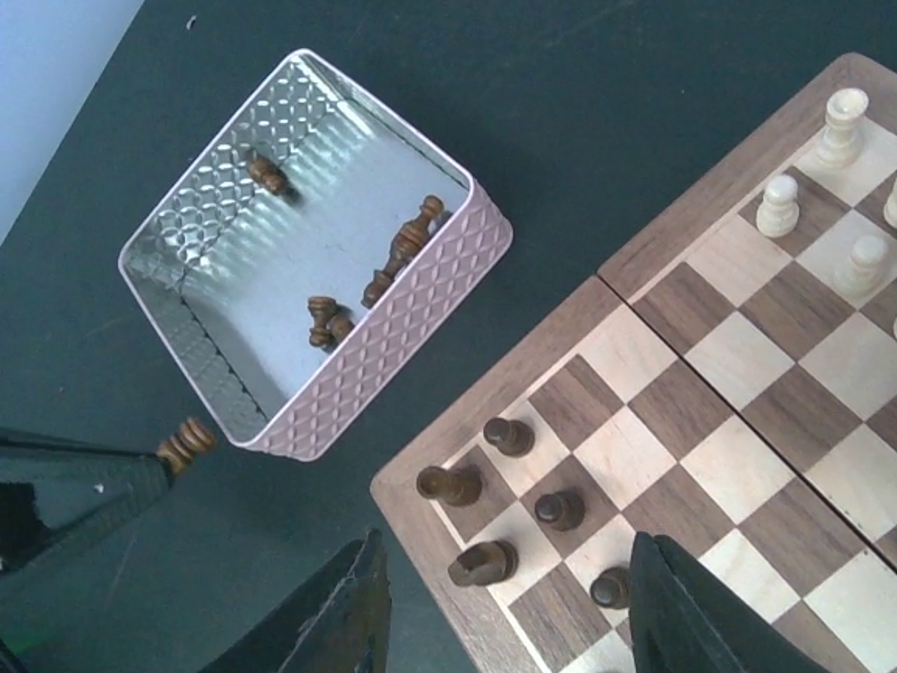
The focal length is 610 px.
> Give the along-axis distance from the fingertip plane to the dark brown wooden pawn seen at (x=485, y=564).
around 3.6 inches
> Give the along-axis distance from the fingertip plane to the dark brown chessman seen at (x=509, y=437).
around 5.1 inches
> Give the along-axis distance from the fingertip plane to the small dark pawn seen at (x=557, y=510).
around 4.1 inches
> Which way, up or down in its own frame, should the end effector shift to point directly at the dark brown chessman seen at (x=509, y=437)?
down
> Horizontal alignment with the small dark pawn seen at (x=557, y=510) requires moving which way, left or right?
right
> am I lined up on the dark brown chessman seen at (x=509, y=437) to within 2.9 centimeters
no
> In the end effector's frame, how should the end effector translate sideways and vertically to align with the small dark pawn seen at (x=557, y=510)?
right 0.8 inches / down 2.9 inches
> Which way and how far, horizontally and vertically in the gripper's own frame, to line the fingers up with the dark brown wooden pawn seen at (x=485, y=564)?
left 0.3 inches / down 3.6 inches
